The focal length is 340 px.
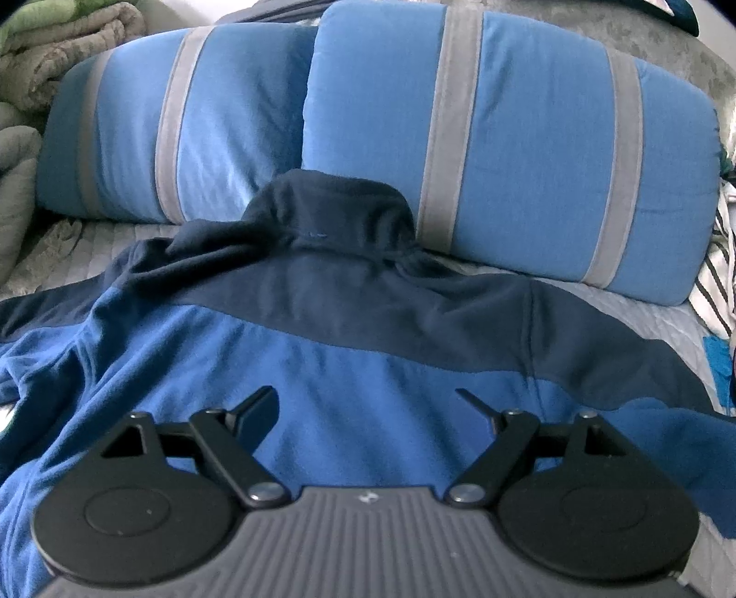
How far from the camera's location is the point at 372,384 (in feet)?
0.86

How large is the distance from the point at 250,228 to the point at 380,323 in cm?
17.9

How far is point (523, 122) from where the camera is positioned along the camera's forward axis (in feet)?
1.00

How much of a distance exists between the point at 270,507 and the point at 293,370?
0.23 m

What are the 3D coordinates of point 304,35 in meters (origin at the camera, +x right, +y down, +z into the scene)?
(-0.085, -0.377, 0.355)

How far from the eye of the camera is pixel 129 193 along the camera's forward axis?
1.406ft

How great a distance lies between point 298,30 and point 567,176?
1.328ft

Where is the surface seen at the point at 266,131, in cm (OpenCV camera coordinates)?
(-12.6, -22.4, 38.0)

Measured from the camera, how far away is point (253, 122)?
37.3cm

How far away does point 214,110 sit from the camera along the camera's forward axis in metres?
0.36

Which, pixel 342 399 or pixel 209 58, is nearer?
pixel 342 399

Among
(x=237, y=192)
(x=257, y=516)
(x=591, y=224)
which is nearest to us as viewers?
(x=257, y=516)

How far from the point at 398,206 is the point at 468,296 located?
0.11m

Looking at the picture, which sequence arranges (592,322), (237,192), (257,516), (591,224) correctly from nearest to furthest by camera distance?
(257,516)
(592,322)
(591,224)
(237,192)

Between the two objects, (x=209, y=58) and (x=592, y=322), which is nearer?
(x=592, y=322)

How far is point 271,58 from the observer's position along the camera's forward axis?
0.35m

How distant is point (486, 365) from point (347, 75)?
35.2cm

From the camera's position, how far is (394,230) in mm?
327

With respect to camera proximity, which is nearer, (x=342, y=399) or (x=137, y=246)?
(x=342, y=399)

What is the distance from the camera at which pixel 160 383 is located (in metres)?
0.25

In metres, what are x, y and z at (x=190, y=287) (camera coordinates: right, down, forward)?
(-0.180, -0.021, 0.318)

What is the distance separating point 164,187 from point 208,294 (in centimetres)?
24.1

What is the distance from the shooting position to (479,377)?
266 mm
